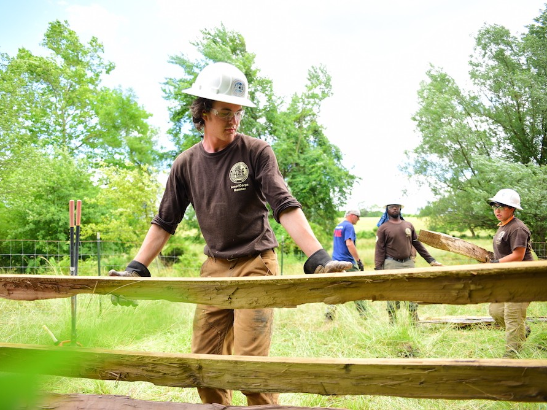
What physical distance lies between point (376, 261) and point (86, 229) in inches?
382

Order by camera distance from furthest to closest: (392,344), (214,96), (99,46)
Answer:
(99,46) > (392,344) > (214,96)

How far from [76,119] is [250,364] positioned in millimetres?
22357

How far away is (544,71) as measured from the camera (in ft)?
34.9

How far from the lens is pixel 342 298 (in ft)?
5.01

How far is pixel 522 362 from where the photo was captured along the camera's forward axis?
4.64ft

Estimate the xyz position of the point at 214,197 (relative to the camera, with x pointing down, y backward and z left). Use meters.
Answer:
(-0.04, -2.40, 0.33)

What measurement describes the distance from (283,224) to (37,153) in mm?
9770

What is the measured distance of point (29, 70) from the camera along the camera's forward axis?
19773 millimetres

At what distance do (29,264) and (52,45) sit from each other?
46.2 feet

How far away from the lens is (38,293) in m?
1.99

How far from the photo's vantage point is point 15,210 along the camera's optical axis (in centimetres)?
1259

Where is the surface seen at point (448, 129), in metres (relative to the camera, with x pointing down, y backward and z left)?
(-2.25, -13.13, -5.22)

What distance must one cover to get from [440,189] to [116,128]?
15142mm

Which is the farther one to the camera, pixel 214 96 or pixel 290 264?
pixel 290 264

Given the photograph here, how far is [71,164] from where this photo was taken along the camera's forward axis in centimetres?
1467

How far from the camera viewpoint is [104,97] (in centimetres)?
2182

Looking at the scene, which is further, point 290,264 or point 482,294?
point 290,264

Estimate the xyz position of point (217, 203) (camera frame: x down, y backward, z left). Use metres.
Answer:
(-0.01, -2.37, 0.31)

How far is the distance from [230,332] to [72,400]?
2.94 feet

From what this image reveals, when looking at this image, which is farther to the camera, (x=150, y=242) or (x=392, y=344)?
(x=392, y=344)

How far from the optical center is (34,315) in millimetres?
5384

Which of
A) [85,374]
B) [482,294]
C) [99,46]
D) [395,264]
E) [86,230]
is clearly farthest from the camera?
[99,46]
